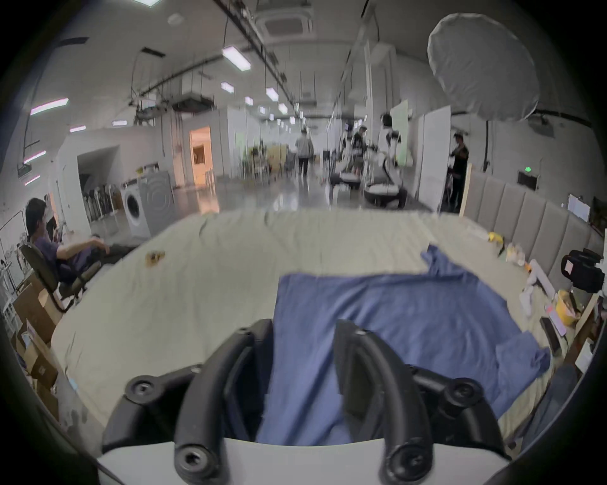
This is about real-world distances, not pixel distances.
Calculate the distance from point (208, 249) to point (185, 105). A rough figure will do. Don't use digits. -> twenty-three feet
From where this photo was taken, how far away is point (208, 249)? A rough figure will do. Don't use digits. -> two feet
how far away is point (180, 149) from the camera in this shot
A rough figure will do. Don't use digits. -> eighteen feet
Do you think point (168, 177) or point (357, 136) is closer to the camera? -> point (168, 177)
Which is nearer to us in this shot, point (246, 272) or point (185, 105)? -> point (246, 272)
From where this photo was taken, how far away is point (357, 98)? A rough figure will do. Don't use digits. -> seventeen feet
